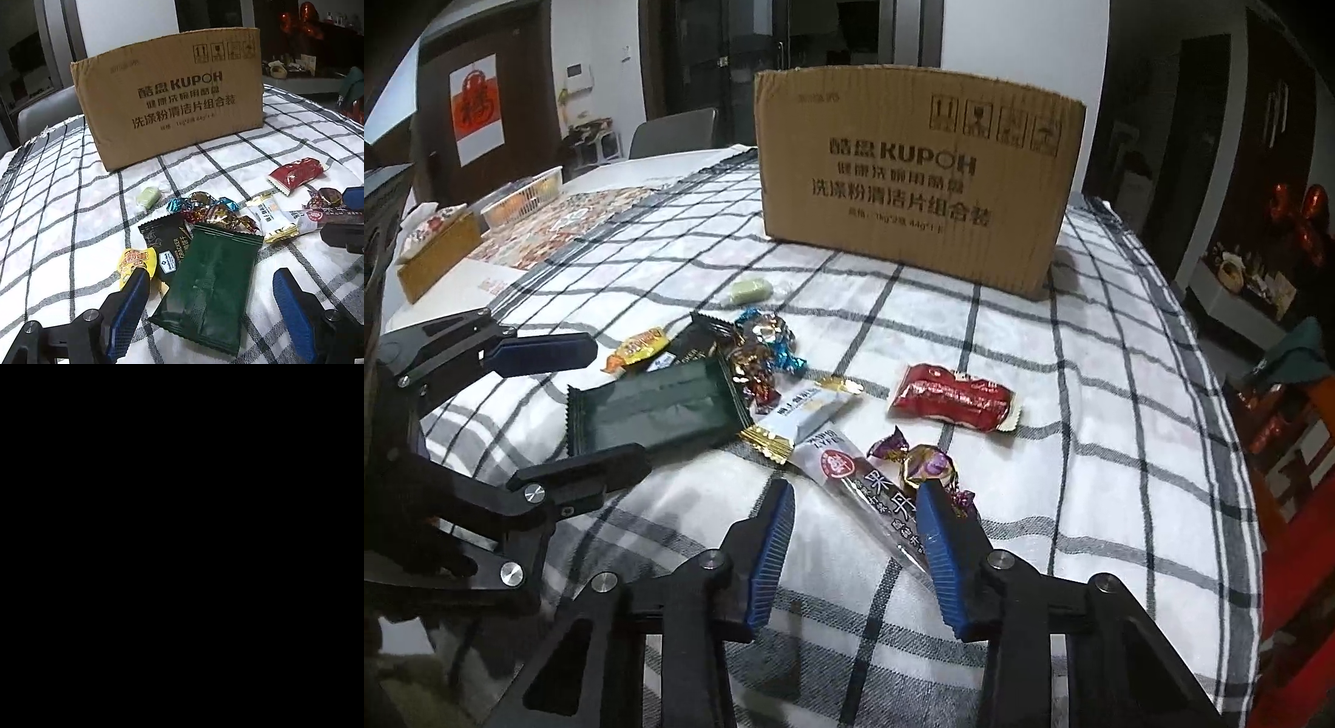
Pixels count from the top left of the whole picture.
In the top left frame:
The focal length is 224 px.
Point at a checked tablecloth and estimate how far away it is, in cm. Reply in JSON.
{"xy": [43, 198], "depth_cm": 25.9}
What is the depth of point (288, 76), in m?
1.95
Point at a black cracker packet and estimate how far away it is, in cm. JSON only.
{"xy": [166, 246], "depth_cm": 16.7}
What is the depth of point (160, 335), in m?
0.13
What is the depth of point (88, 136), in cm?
40.0
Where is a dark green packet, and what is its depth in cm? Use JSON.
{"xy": [210, 286], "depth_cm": 13.0}
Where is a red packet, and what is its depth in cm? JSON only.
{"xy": [297, 175], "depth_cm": 20.3}
